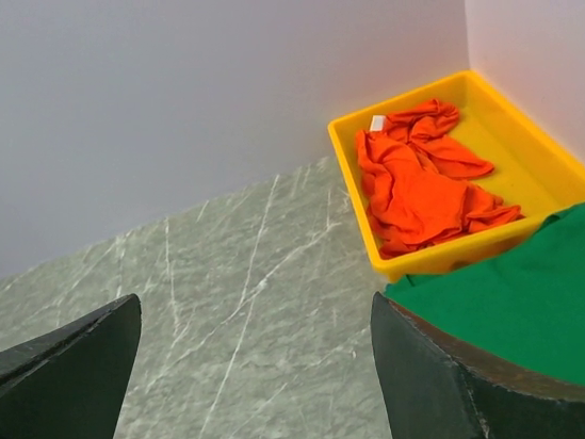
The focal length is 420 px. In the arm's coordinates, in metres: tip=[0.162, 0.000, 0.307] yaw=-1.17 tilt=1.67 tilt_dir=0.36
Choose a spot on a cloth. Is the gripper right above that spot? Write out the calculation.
Cloth: at (424, 205)
Going straight down, the gripper lands: below the picture
Error right in the picture ~ 0.103 m
Error up in the picture ~ 0.338 m
Picture right, in the arm's axes = (cos(yaw), sin(yaw)) = (cos(-1.17), sin(-1.17)) = (0.390, -0.921)
Picture up, in the arm's axes = (-sin(yaw), cos(yaw)) = (0.921, 0.390)
Move = error right * picture right + error up * picture up = 0.103 * (0.390, -0.921) + 0.338 * (0.921, 0.390) = (0.351, 0.037) m
Goal = tip + move = (0.162, 0.000) + (0.351, 0.037) = (0.513, 0.037) m
Distance to move = sqrt(0.351**2 + 0.037**2) = 0.353 m
Lined up (within 0.02 m)? 0.353 >= 0.02, so no
